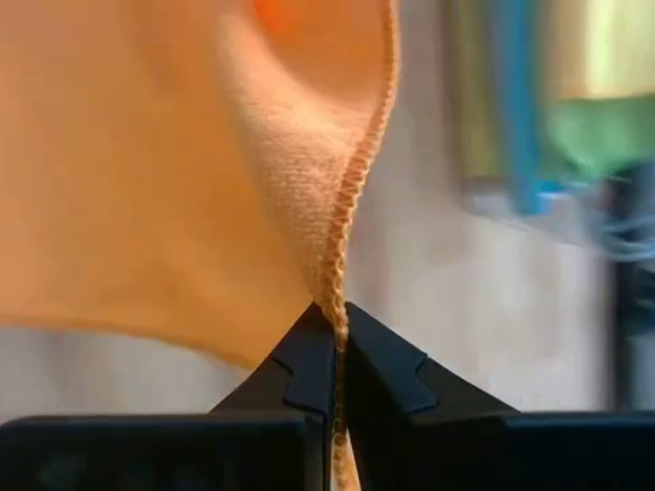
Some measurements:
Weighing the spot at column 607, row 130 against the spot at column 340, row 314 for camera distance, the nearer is the spot at column 340, row 314.
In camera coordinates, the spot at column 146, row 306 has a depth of 20.7 centimetres.
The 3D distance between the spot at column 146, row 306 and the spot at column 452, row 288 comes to 21.1 centimetres.
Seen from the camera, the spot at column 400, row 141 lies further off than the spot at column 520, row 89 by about 4.0 centimetres.
